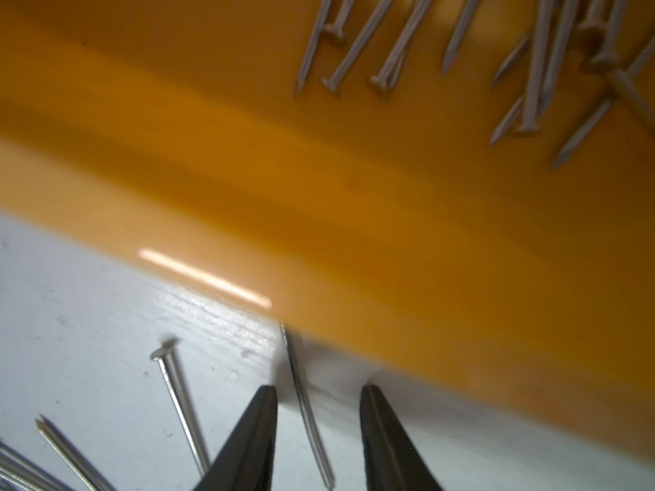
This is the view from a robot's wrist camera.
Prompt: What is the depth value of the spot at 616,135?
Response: 7.6 centimetres or so.

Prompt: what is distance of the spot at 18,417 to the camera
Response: It's roughly 10.6 centimetres from the lens.

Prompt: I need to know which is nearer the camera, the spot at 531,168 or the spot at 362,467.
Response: The spot at 531,168 is closer.

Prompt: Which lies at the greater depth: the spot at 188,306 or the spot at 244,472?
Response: The spot at 188,306 lies farther out.

